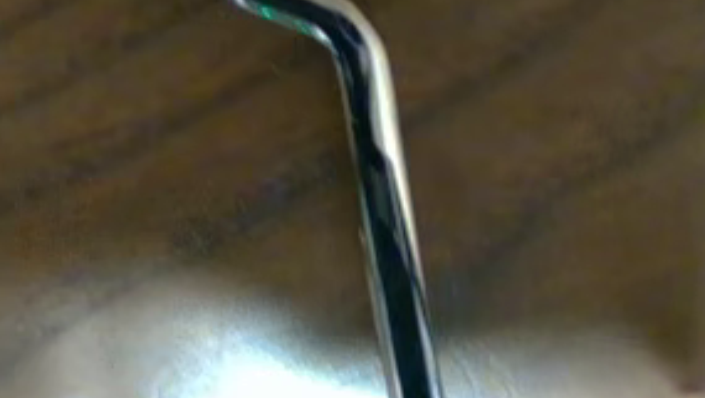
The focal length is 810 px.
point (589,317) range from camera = 101 millimetres.
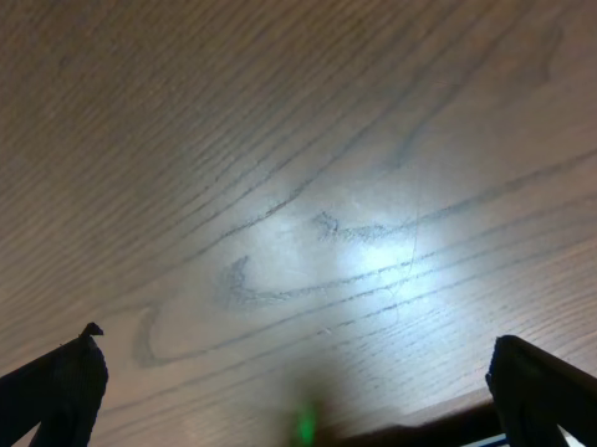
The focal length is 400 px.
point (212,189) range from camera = 222 millimetres.
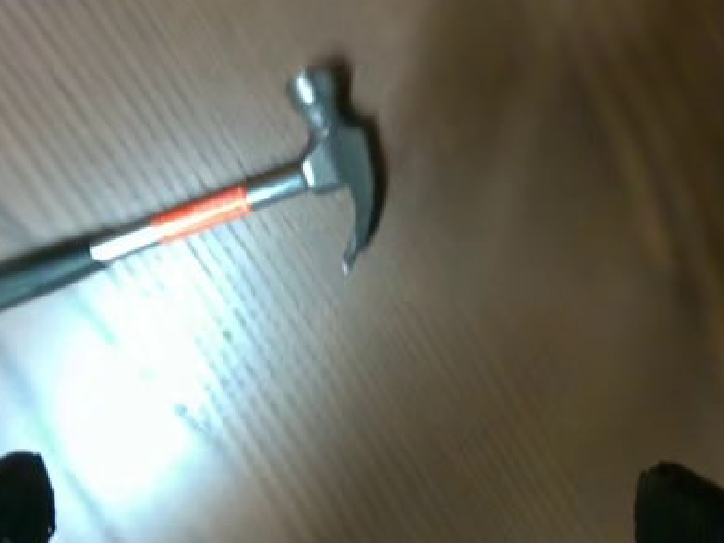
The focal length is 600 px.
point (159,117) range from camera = 209 millimetres.
